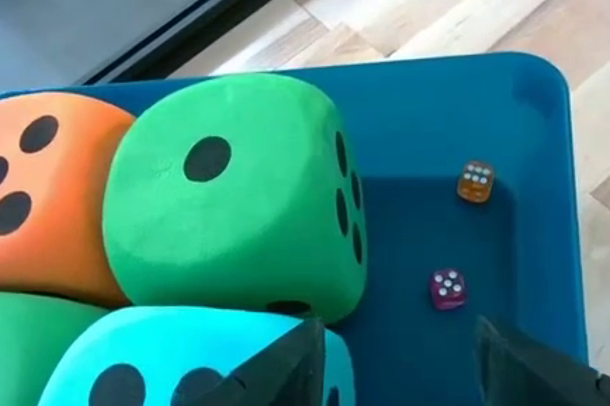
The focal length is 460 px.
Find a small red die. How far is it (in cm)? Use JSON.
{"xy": [446, 283], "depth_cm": 19.8}
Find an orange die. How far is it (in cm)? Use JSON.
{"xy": [6, 195], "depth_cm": 15.6}
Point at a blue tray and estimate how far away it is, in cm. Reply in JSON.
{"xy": [443, 111], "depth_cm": 18.3}
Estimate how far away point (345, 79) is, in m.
0.174
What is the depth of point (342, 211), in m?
0.158
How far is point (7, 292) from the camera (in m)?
0.149
